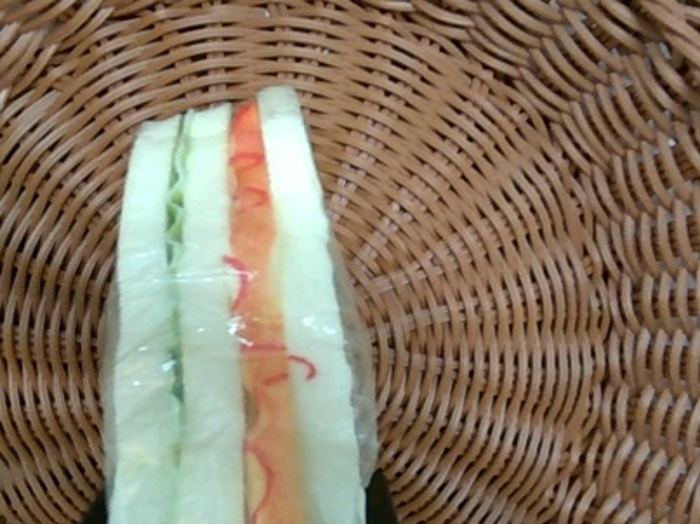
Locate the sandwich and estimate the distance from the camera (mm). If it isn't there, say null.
(237, 370), 134mm
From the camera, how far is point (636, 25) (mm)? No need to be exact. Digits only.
177
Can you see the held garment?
No
